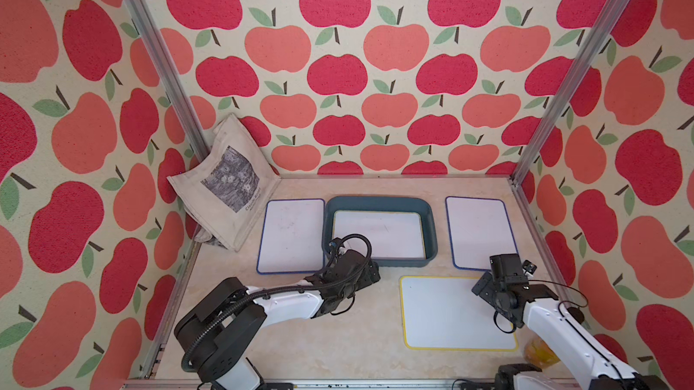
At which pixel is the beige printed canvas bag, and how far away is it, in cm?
(224, 196), 104.1 cm
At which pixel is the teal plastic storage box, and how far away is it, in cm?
(390, 204), 106.8 cm
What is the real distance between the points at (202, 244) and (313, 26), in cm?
74.0
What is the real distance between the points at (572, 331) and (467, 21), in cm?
79.2
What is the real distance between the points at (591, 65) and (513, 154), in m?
0.368
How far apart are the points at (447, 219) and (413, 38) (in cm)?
58.5
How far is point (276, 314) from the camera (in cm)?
51.7
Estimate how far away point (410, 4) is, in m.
0.834
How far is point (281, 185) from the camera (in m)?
1.208
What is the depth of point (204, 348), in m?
0.431
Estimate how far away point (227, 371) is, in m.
0.469
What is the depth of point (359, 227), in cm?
106.6
